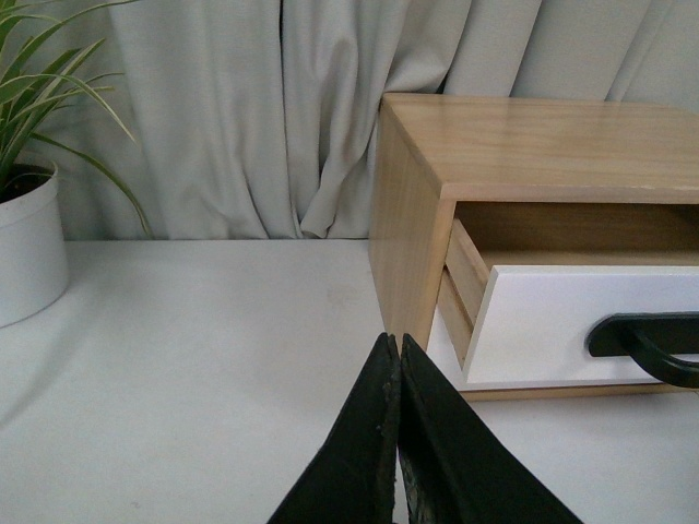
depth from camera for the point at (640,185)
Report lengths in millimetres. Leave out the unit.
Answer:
284
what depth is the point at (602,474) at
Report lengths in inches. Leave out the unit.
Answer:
13.3
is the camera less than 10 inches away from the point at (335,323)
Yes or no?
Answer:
no
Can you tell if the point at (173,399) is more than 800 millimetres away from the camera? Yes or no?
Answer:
no
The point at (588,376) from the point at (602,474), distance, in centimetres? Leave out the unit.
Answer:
14.8
